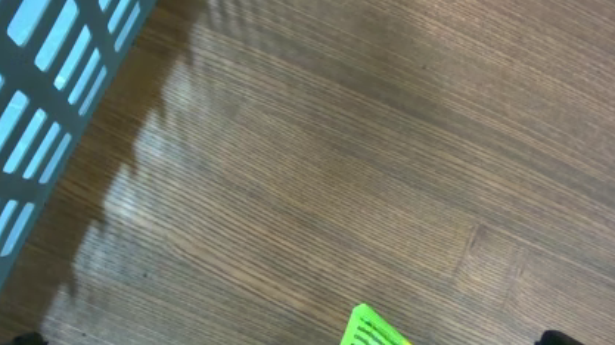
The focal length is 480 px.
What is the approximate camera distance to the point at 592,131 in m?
0.320

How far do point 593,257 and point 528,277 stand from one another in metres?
0.047

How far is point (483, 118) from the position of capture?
311 mm

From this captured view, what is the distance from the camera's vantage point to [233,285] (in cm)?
27.2

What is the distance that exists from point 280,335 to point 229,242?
0.061 m

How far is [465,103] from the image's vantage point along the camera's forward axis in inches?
12.25

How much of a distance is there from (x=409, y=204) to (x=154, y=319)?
0.164m

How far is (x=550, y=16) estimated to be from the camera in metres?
0.331

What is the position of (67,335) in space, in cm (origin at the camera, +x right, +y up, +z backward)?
(-13.2, -9.0, -25.5)

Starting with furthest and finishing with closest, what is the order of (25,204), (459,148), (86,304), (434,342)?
(459,148), (434,342), (86,304), (25,204)

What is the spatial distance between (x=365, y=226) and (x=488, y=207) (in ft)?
0.265

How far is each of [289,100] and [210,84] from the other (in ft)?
0.161

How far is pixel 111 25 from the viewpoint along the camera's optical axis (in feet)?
0.700

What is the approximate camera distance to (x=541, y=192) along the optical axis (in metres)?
0.308

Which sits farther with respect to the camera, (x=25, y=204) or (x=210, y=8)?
(x=210, y=8)

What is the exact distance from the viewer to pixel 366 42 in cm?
30.9

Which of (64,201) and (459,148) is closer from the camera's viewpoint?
(64,201)

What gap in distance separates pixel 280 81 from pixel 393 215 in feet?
0.351

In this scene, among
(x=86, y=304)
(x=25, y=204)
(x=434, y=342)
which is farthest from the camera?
(x=434, y=342)

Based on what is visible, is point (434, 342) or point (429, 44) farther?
point (429, 44)

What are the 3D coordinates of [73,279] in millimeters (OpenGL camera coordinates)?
(-131, -60, -261)

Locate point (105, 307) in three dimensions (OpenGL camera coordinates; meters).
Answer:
(-0.113, -0.075, -0.260)

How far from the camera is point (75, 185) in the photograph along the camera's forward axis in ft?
0.885
